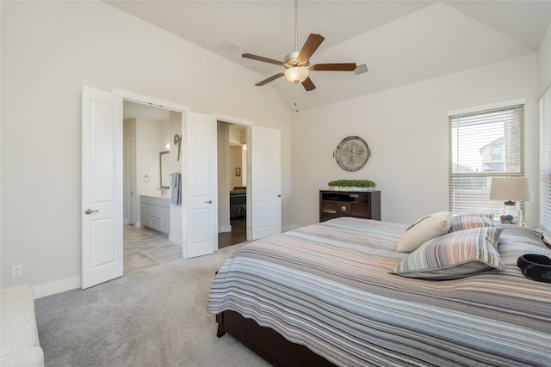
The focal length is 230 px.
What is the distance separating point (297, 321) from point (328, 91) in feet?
14.8

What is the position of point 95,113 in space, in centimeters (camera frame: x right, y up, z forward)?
(-219, 86, 284)

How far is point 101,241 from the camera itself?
289 cm

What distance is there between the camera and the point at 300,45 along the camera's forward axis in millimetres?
3740

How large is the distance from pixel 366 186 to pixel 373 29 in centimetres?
244

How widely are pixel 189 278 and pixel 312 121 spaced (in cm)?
411

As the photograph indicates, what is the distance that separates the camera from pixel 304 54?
239 cm

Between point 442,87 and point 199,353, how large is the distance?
15.4 ft

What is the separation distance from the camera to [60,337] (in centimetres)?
189

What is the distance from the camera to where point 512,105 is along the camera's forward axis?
10.3 ft

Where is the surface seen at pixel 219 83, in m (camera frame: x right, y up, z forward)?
(-1.04, 1.85, 4.32)

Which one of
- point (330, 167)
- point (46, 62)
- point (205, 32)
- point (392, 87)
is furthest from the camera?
point (330, 167)

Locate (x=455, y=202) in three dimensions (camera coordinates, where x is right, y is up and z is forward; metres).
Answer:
(2.80, -0.30, 3.65)

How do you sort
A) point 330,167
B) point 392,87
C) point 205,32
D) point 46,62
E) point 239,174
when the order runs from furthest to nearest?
1. point 239,174
2. point 330,167
3. point 392,87
4. point 205,32
5. point 46,62

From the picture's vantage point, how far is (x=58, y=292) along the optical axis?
265cm

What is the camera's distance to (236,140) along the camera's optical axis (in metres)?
9.10

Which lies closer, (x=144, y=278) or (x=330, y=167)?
(x=144, y=278)

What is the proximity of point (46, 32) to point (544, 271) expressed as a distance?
4489 millimetres

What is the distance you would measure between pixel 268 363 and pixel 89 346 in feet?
4.51

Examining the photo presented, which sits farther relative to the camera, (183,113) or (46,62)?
(183,113)

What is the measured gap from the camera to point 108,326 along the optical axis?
2037 mm

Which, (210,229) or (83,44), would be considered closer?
(83,44)

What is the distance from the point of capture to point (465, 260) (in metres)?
1.09
